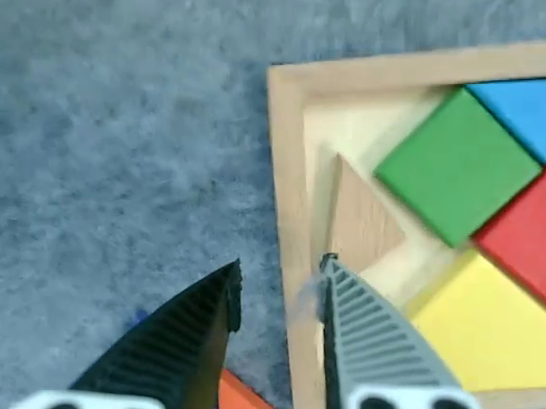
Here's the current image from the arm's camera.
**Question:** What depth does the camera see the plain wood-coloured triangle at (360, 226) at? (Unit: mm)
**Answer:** Depth: 144 mm.

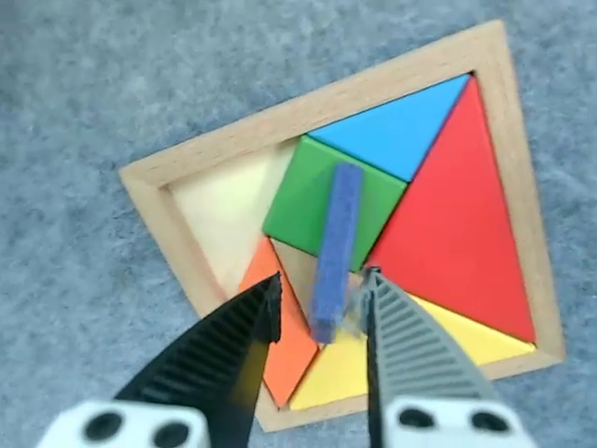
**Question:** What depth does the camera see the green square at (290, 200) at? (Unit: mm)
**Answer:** Depth: 135 mm.

